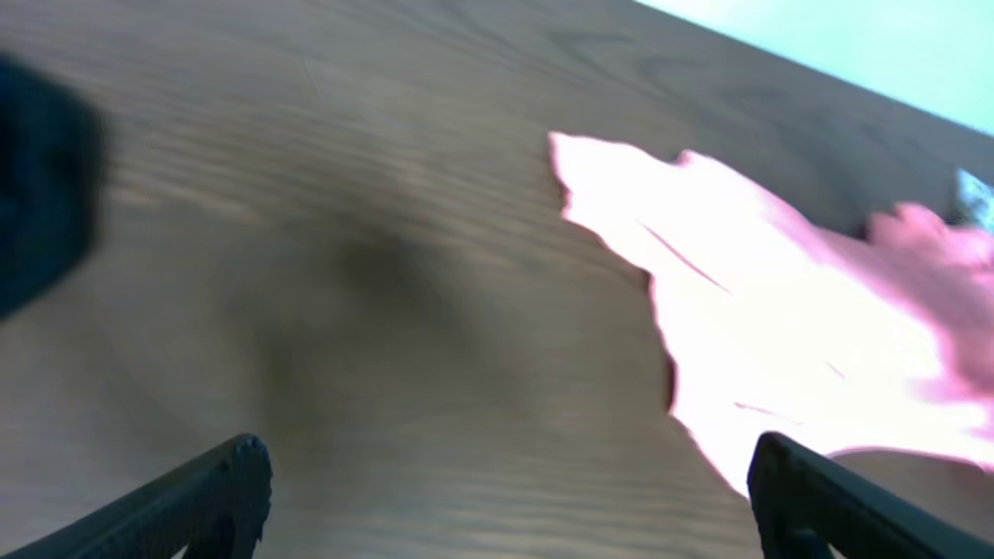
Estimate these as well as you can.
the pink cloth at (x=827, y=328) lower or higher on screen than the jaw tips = higher
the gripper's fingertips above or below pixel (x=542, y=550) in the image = above
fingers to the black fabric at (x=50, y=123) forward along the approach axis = 17.6 cm
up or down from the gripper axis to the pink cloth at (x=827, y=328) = down
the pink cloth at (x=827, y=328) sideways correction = right: 28.6 cm
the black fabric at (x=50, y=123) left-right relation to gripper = left
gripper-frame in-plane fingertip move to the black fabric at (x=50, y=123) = left: 21.6 cm, up: 3.5 cm
